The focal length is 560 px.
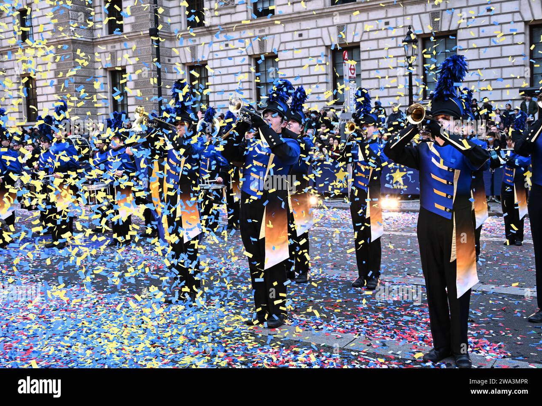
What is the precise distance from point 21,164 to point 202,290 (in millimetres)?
6594

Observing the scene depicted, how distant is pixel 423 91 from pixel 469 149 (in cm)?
1798

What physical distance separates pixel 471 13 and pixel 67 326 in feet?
64.8

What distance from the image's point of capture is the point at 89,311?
6726 mm

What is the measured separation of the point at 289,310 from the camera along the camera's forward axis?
261 inches

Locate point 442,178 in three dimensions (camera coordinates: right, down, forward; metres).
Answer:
(1.51, -0.22, 4.94)

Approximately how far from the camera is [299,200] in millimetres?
8467

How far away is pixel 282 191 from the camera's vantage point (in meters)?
6.26

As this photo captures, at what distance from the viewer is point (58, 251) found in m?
10.9

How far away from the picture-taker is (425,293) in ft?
23.2

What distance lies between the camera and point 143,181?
37.3 ft

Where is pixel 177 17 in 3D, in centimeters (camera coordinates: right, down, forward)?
(-510, -1014, 3060)

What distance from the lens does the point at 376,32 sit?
76.6 ft

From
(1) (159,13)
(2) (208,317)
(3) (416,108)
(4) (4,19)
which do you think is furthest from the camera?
(4) (4,19)

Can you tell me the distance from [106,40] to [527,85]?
23496 millimetres

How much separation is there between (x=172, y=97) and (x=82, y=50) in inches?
1112

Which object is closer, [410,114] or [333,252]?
[410,114]

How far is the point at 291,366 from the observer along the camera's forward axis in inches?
190

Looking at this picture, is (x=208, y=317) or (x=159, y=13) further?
(x=159, y=13)

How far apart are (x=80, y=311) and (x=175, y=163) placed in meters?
2.15

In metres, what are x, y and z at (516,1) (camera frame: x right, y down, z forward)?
(8.80, -7.22, 20.10)

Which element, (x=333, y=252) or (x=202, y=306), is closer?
(x=202, y=306)

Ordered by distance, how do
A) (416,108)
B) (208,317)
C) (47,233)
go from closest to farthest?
1. (416,108)
2. (208,317)
3. (47,233)
